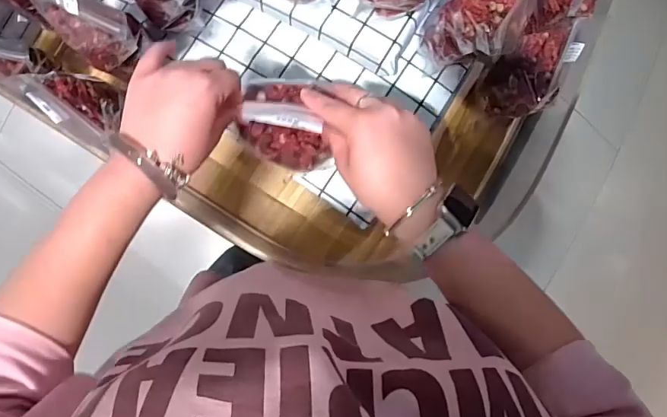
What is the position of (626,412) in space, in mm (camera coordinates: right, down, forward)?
(204, 125, 248)

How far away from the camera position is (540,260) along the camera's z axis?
1.433 m

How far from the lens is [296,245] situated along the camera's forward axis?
2.109ft

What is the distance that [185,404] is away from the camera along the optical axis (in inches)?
7.04

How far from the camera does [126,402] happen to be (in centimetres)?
17.8

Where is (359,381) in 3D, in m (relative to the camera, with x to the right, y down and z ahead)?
(0.015, 0.085, 0.224)

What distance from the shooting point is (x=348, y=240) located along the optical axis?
0.642m

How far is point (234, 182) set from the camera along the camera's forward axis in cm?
64.6

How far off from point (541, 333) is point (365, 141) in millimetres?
184

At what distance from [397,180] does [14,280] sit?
27.9 centimetres

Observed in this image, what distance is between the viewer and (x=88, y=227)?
28.1cm

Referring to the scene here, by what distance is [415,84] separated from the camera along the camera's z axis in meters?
0.563

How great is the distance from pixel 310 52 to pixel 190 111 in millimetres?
301

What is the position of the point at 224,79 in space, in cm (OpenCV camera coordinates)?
(-7.4, -9.2, 31.7)

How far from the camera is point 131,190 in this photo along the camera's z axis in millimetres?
290
